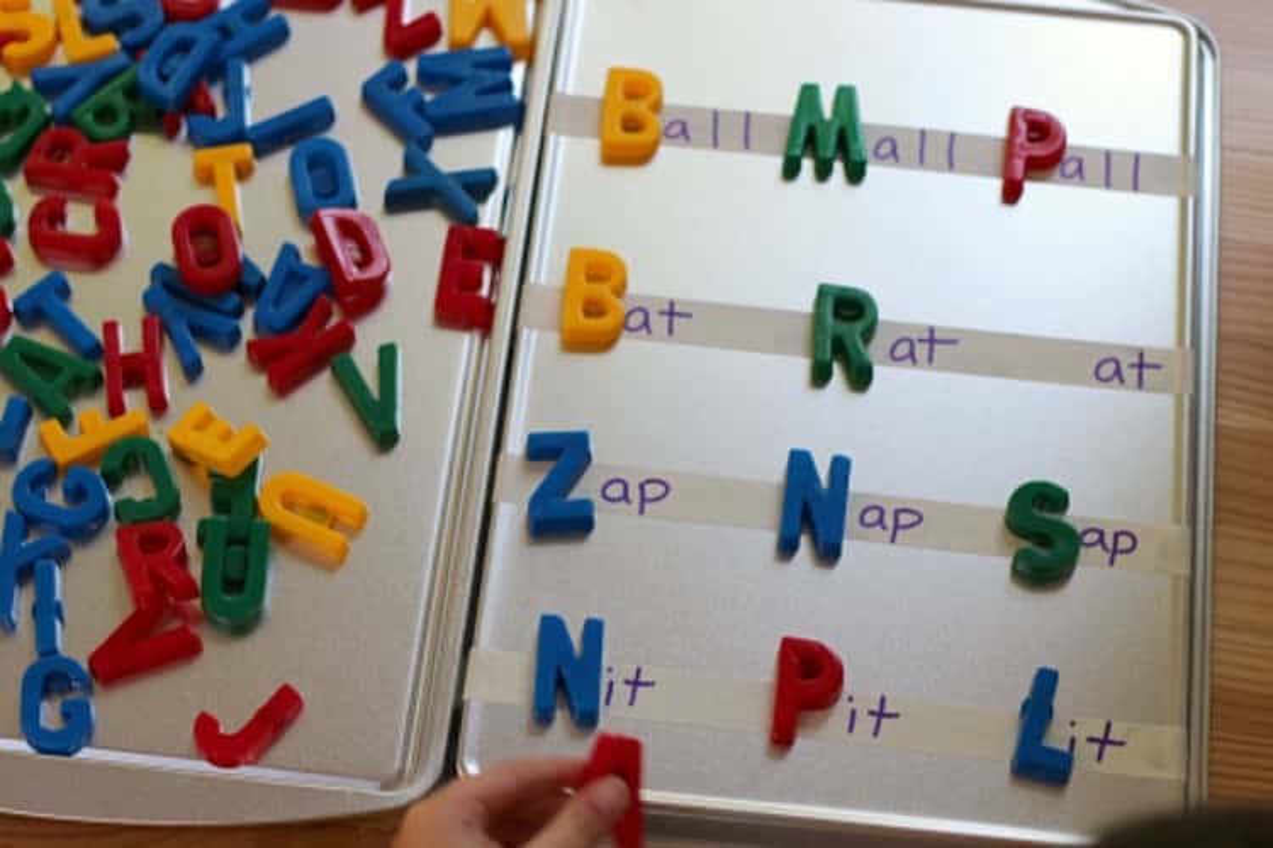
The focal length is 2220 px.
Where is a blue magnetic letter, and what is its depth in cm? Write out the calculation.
Position in the image: (1034, 733)
Opposite edges: (1039, 669), (1041, 782)
Apparent size = √((1041 - 1039)² + (782 - 669)²) = 113 px
True size ≈ 3.5 cm
Depth = focal length · true size / apparent size = 2220 · 3.5 / 113 = 68.8 cm
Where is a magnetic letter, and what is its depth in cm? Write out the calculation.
Position in the image: (569, 672)
Opposite edges: (559, 616), (577, 726)
Apparent size = √((577 - 559)² + (726 - 616)²) = 111 px
True size ≈ 3.6 cm
Depth = focal length · true size / apparent size = 2220 · 3.6 / 111 = 72.0 cm
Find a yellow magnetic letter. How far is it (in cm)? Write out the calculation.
Position in the image: (90, 436)
Opposite edges: (44, 448), (148, 421)
Apparent size = √((148 - 44)² + (448 - 421)²) = 107 px
True size ≈ 3.6 cm
Depth = focal length · true size / apparent size = 2220 · 3.6 / 107 = 74.7 cm
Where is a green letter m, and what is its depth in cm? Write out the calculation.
Position in the image: (827, 134)
Opposite edges: (820, 89), (825, 178)
Apparent size = √((825 - 820)² + (178 - 89)²) = 89 px
True size ≈ 3.3 cm
Depth = focal length · true size / apparent size = 2220 · 3.3 / 89 = 82.3 cm
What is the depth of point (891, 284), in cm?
78.4
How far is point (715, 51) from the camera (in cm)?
84.3
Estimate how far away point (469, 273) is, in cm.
78.1
